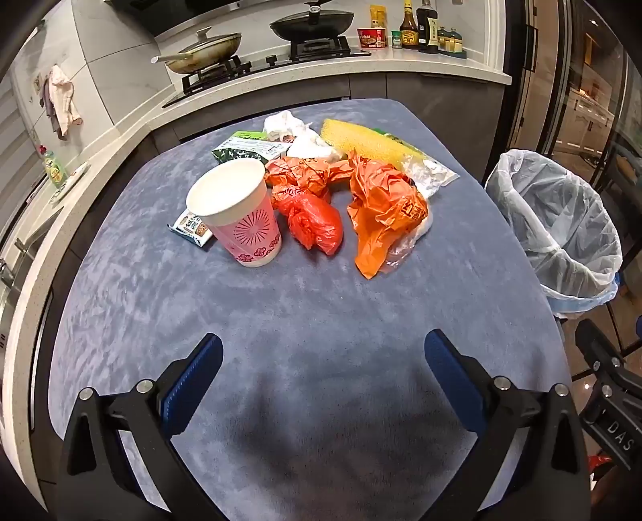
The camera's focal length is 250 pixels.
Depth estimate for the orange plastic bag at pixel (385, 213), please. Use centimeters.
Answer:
16.6cm.
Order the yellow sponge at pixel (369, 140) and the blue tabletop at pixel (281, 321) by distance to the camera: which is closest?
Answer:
The blue tabletop.
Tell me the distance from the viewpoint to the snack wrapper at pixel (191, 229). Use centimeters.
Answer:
26.5cm.
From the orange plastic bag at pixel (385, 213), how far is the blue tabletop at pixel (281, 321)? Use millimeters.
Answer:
116mm.
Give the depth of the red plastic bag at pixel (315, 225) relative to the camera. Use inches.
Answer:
8.2in.
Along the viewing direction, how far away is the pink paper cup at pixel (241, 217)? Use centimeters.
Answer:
17.3cm.
